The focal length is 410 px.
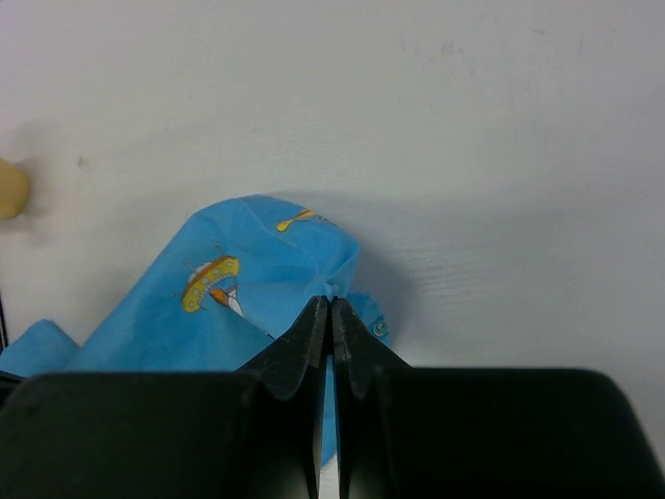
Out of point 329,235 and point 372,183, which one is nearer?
point 329,235

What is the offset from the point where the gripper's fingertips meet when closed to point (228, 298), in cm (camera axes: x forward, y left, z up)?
(14.7, 7.3, -1.6)

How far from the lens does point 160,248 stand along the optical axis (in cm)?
36.7

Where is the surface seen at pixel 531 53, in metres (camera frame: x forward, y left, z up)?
(0.291, -0.146, 0.140)

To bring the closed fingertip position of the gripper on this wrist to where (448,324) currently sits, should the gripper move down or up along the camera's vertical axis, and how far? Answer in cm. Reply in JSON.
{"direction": "down", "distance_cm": 3.1}

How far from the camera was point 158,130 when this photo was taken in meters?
0.394

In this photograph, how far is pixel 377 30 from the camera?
335 mm

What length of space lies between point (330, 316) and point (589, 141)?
9.57 inches

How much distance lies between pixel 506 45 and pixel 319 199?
179mm

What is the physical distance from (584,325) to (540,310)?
2.6cm

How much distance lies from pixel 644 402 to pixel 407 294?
150mm

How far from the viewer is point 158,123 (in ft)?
1.300

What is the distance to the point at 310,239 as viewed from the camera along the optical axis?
0.256 metres

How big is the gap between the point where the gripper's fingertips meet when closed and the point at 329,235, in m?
0.108

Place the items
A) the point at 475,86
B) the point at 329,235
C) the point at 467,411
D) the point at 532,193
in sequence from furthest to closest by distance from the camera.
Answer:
the point at 475,86 > the point at 532,193 > the point at 329,235 > the point at 467,411

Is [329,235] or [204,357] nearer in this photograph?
[329,235]

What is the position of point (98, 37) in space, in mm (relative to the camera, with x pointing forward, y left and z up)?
(450, 257, 234)

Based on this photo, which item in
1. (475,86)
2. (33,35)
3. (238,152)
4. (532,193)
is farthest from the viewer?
(33,35)

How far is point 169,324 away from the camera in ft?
1.025

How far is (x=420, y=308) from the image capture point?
28.4 centimetres

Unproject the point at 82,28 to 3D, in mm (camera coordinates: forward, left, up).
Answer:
(461, 281, 250)

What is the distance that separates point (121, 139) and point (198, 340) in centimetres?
23.2

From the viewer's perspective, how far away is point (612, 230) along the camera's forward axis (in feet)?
0.836

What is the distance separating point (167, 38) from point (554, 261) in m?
0.410

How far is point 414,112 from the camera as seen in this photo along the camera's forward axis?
0.312 meters

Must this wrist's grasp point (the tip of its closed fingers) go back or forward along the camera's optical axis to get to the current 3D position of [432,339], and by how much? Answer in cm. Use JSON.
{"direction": "forward", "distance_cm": 12.9}

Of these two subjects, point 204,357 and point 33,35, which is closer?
point 204,357
